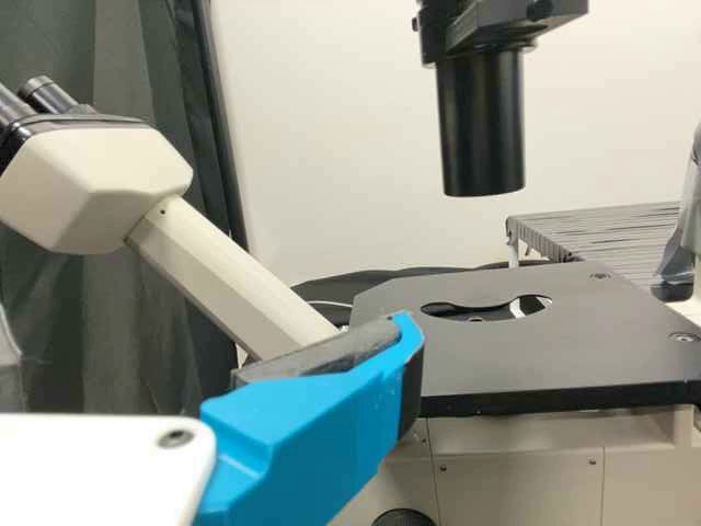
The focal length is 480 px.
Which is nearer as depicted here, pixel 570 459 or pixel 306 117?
pixel 570 459

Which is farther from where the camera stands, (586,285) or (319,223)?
(319,223)

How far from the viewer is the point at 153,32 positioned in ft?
3.25

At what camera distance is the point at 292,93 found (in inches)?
38.24

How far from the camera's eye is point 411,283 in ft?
1.28

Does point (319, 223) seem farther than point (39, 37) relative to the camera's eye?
Yes

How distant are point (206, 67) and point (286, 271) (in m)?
0.45

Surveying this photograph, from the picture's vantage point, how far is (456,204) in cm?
96.1

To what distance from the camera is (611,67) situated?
861 mm

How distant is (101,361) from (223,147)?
1.597 feet

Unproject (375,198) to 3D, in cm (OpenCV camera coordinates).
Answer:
(5.1, -13.4, 98.9)

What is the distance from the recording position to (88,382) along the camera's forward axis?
894 millimetres

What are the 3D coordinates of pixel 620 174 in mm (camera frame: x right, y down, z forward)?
(503, -166, 901)

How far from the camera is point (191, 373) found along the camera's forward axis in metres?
1.16

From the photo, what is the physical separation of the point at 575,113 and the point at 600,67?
8.5 cm

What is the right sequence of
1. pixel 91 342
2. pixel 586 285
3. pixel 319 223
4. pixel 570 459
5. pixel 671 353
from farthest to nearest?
pixel 319 223 → pixel 91 342 → pixel 586 285 → pixel 570 459 → pixel 671 353

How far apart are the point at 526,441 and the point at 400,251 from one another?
2.433ft

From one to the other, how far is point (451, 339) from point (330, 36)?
0.82 meters

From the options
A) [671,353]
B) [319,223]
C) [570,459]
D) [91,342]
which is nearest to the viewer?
[671,353]

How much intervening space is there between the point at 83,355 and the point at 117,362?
8.1 centimetres

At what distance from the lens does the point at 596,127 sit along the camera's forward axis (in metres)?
0.89

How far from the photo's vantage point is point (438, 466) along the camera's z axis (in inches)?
11.05

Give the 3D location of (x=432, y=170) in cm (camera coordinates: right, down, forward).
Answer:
(16.3, -18.6, 95.6)
